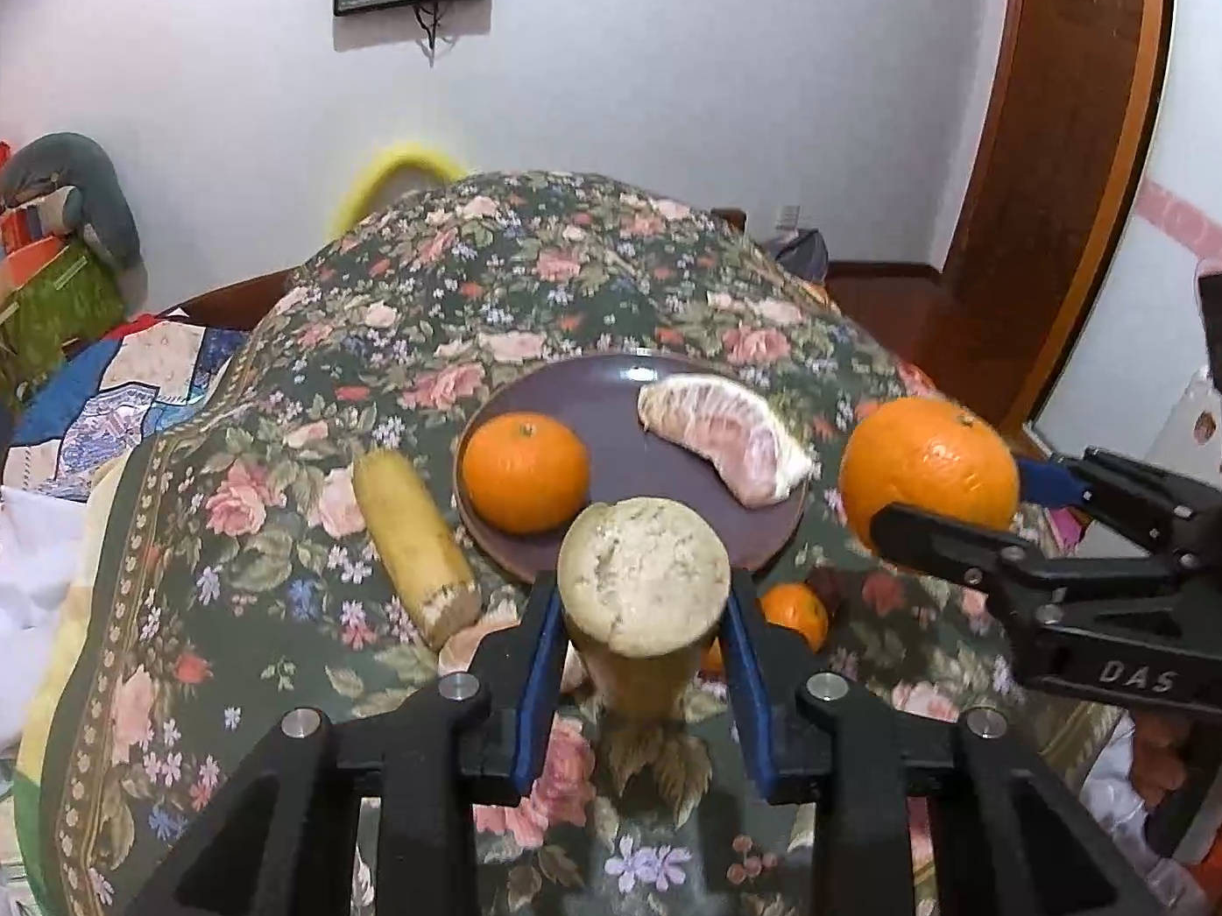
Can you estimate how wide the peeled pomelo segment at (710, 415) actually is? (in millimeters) The peeled pomelo segment at (710, 415): about 48 millimeters.
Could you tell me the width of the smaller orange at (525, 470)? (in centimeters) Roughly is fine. My estimate is 6 centimeters.
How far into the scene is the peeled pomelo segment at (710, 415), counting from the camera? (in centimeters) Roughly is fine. I'd estimate 31 centimeters.
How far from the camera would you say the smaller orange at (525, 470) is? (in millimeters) Looks like 246 millimeters.
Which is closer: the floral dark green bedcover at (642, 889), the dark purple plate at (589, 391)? Pretty sure it's the floral dark green bedcover.
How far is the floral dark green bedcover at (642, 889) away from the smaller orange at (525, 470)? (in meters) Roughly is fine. Somewhere around 0.18 meters.
